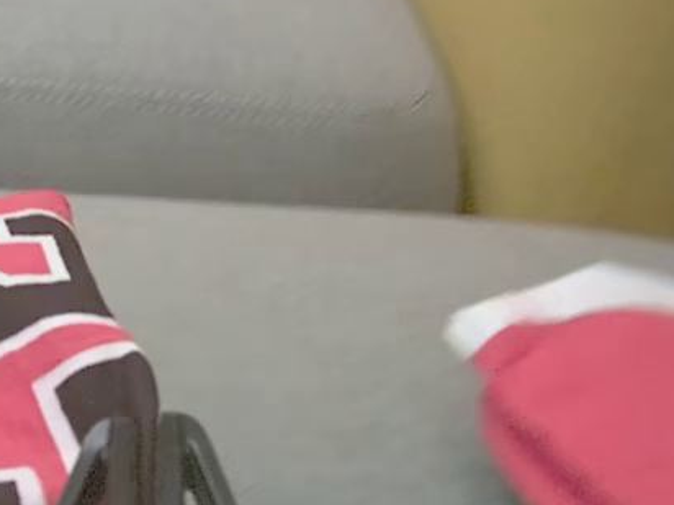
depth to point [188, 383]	20.1 centimetres
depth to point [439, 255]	29.9 centimetres
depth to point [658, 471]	15.2 centimetres
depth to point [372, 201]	48.0 centimetres
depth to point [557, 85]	47.3 centimetres
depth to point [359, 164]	47.2 centimetres
